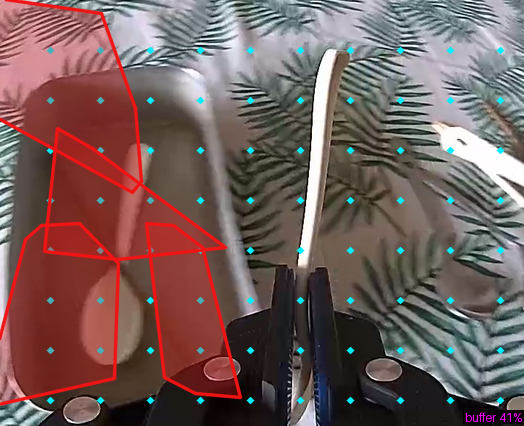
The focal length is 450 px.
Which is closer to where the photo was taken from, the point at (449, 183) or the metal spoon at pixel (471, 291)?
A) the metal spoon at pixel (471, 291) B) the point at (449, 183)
A)
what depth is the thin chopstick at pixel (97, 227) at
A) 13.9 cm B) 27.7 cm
B)
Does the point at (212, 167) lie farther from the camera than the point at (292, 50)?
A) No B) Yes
A)
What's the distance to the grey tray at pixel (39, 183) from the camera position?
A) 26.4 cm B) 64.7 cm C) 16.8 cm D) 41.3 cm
A)
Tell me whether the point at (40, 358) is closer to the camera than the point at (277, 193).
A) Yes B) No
A)
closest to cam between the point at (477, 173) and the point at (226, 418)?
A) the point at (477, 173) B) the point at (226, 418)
B)
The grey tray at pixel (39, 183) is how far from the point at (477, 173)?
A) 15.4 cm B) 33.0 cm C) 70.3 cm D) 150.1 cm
B)
